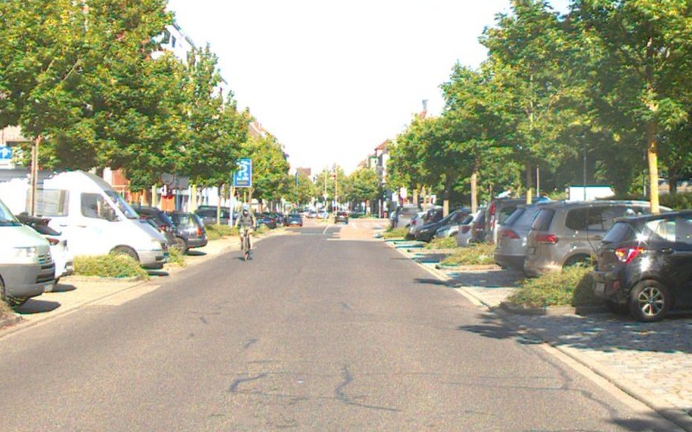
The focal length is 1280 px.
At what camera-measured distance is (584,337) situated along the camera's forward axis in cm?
1595

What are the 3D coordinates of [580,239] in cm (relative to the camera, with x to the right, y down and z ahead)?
(447, 41, 2437)

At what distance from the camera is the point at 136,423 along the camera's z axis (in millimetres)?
9484

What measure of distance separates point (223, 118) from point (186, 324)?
144 ft

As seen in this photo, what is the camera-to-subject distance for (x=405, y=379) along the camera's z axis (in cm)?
1180

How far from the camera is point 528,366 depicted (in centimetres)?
1308

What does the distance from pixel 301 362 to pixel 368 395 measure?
2293 millimetres

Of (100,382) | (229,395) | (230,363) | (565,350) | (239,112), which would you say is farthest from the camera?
(239,112)

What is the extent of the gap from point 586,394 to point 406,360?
2.52 m

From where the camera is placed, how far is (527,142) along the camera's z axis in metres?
33.6

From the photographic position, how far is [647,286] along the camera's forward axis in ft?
59.0

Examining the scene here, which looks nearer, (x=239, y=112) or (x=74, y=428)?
(x=74, y=428)

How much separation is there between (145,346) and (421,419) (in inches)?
231

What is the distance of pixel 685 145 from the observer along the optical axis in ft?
157

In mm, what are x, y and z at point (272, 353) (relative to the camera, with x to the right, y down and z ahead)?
(-786, 1401, 13790)

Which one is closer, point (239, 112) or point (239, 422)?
point (239, 422)

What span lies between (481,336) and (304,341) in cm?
240

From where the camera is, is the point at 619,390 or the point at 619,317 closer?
the point at 619,390

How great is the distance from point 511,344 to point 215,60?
47.9 meters

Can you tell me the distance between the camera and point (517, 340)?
1569 cm

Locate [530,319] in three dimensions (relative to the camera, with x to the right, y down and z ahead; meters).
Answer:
(2.71, 1.45, 18.77)

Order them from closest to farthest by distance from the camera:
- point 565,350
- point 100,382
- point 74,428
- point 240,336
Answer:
point 74,428, point 100,382, point 565,350, point 240,336

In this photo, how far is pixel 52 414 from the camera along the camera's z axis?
32.5ft
